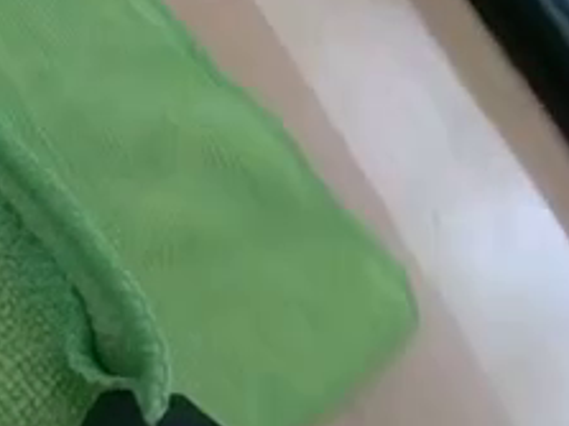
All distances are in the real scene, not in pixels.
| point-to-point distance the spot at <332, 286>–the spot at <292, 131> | 5 cm |
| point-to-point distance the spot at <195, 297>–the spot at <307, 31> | 10 cm |
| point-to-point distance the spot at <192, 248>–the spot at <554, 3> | 18 cm |
